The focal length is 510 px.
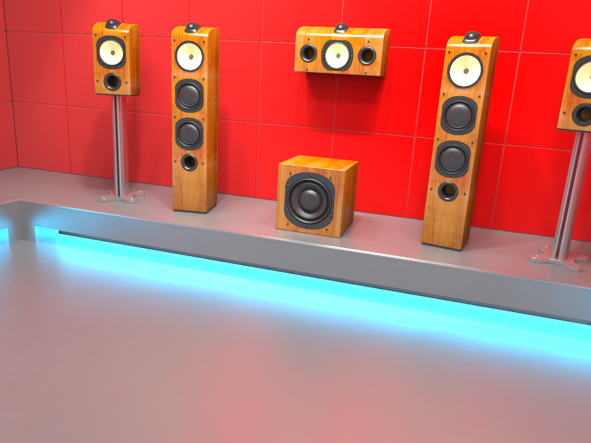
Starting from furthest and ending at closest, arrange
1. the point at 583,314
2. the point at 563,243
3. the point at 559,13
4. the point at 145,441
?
the point at 559,13, the point at 563,243, the point at 583,314, the point at 145,441

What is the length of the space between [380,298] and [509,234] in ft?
3.07

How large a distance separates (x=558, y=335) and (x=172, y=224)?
1971mm

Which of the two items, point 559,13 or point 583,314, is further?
point 559,13

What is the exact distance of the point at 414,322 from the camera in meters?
2.35

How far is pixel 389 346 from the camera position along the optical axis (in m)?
2.12

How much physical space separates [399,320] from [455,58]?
49.1 inches

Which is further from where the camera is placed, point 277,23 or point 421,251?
point 277,23

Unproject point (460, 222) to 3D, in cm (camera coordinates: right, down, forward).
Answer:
(82, 1, 255)

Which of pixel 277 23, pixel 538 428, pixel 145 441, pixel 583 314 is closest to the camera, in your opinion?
pixel 145 441

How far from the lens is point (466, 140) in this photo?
96.4 inches

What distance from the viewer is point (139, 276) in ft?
8.81

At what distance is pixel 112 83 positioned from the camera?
10.4 feet

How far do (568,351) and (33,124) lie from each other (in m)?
3.79

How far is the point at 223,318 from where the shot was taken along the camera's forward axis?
89.5 inches

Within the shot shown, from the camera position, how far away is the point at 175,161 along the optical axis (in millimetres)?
2922

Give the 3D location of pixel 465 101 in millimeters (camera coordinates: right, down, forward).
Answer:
(801, -567, 2413)

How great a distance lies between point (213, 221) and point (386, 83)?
1.29 meters

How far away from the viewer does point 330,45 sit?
2.83 m

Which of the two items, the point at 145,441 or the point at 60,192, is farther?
the point at 60,192

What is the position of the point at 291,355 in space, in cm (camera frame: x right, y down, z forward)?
(-2, 52, 201)

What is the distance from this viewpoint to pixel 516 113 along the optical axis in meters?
2.84

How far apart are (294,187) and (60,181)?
1863mm
